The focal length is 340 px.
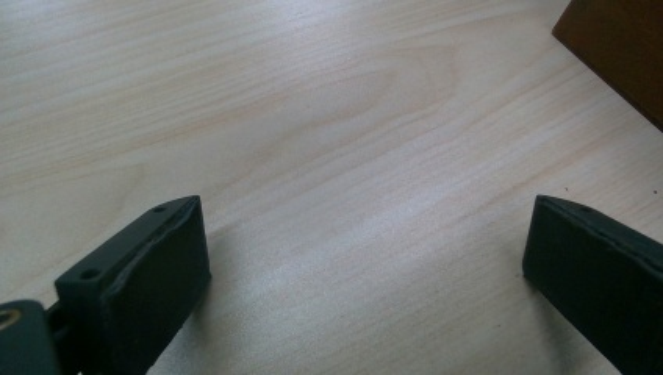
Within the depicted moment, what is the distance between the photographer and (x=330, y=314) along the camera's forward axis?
3.71 inches

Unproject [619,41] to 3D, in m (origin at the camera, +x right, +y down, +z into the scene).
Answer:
(0.104, -0.053, 0.122)

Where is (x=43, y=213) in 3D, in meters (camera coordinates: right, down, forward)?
(-0.093, 0.008, 0.108)

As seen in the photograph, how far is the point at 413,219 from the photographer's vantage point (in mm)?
107

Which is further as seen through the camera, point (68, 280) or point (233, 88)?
point (233, 88)

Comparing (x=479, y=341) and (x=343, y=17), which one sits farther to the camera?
(x=343, y=17)

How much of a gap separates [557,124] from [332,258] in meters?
0.10

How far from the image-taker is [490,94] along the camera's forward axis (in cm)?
13.0

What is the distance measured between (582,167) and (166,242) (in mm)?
129

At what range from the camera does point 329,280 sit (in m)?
0.10

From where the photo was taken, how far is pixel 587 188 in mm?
111

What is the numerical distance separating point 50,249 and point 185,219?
0.06m

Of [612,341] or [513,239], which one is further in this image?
[513,239]

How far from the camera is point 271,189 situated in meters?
0.11

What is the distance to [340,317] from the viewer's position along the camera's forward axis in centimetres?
9.4

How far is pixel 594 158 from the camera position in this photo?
0.383 ft
